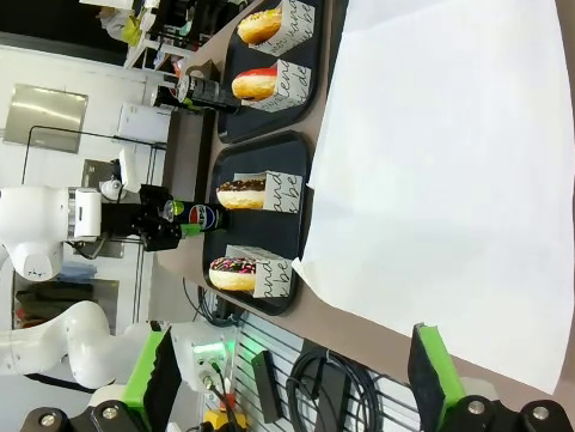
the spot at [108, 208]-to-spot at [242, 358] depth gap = 31.7 centimeters.
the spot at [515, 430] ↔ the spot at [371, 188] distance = 36.0 centimeters.
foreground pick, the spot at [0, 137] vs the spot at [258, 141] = The spot at [258, 141].
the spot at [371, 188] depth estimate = 43.6 centimeters.
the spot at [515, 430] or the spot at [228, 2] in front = The spot at [515, 430].
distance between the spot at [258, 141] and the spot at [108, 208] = 24.7 centimeters.
